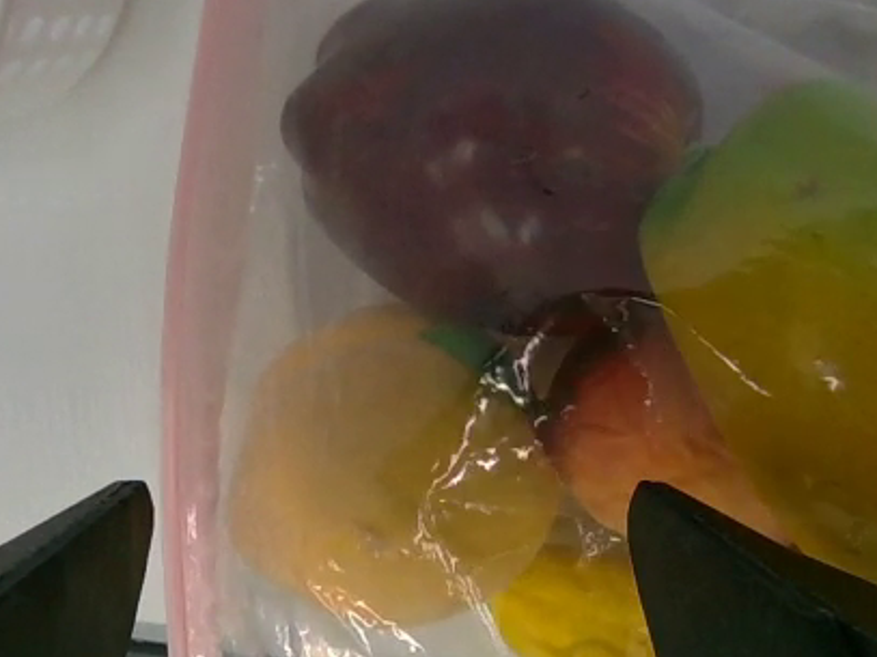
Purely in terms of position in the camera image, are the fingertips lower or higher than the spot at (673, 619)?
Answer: higher
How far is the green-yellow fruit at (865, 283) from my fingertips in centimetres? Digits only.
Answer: 8.3
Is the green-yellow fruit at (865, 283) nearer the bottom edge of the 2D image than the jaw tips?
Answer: no
